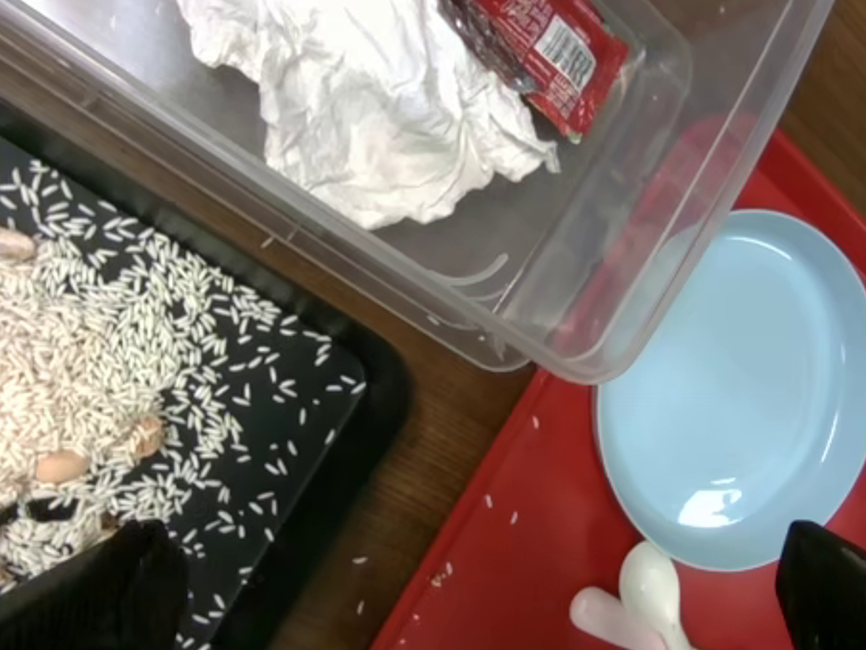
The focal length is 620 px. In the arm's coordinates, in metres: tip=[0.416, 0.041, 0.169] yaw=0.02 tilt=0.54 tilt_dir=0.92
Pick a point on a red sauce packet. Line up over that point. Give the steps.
Red sauce packet: at (546, 22)
Spot straight below the gripper: (331, 395)
Offset right in the picture ≈ 0.087 m
Offset up in the picture ≈ 0.159 m
Picture right, in the arm's axes = (cos(yaw), sin(yaw)) = (cos(0.02), sin(0.02)) = (1.000, 0.020)
Picture up, in the arm's axes = (-sin(yaw), cos(yaw)) = (-0.020, 1.000)
Move = offset right * picture right + offset up * picture up = 0.087 * (1.000, 0.020) + 0.159 * (-0.020, 1.000) = (0.084, 0.161) m
Goal = tip + move = (0.416, 0.041) + (0.084, 0.161) = (0.500, 0.202) m
Distance to move = sqrt(0.084^2 + 0.161^2) = 0.182 m
Lined up before moving (within 0.02 m)? 0.182 >= 0.02, so no
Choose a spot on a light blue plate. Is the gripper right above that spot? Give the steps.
Light blue plate: at (738, 411)
Spot straight below the gripper: (331, 395)
Offset right in the picture ≈ 0.217 m
Offset up in the picture ≈ -0.017 m
Picture right, in the arm's axes = (cos(yaw), sin(yaw)) = (cos(0.02), sin(0.02)) = (1.000, 0.020)
Picture up, in the arm's axes = (-sin(yaw), cos(yaw)) = (-0.020, 1.000)
Move = offset right * picture right + offset up * picture up = 0.217 * (1.000, 0.020) + (-0.017) * (-0.020, 1.000) = (0.217, -0.013) m
Goal = tip + move = (0.416, 0.041) + (0.217, -0.013) = (0.633, 0.028) m
Distance to move = sqrt(0.217^2 + (-0.013)^2) = 0.217 m
Lined up (within 0.02 m)? 0.217 >= 0.02, so no
